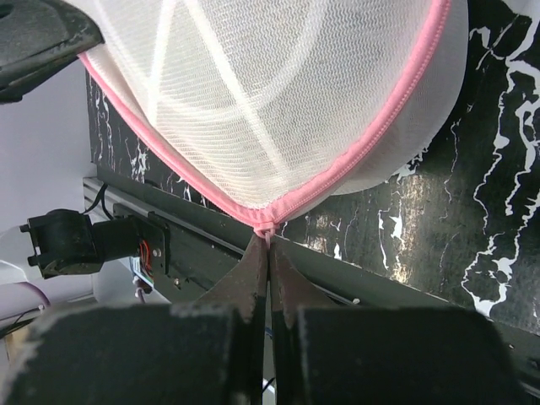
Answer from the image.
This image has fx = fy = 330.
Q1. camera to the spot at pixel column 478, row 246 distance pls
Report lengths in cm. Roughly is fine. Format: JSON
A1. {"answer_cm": 19}

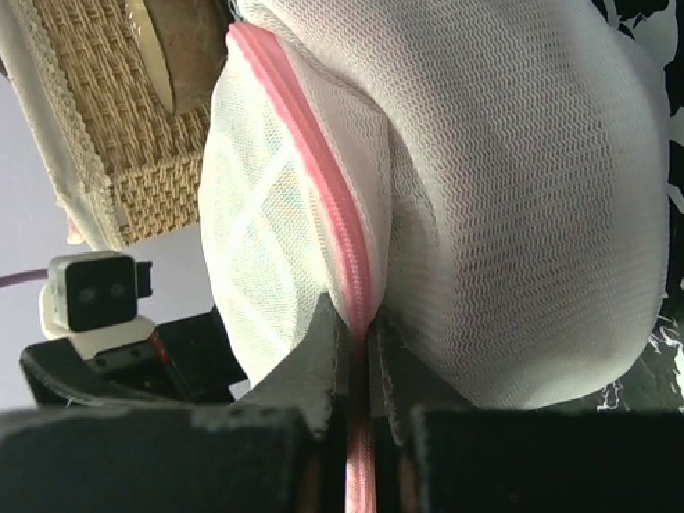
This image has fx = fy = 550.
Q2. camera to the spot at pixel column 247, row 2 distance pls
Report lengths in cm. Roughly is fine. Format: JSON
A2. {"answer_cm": 13}

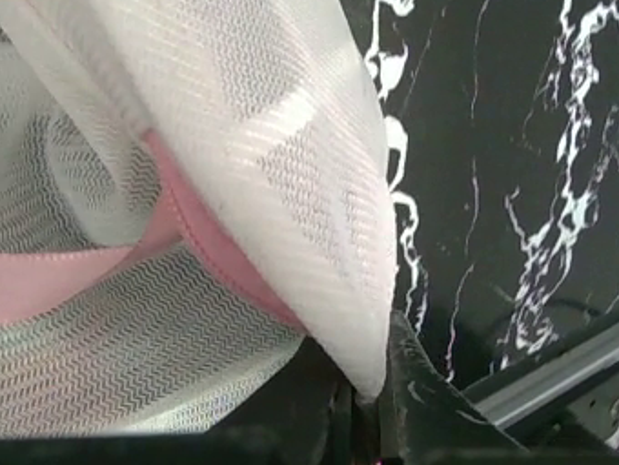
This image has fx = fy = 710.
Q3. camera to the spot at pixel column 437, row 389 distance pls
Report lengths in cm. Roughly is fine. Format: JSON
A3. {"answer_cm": 10}

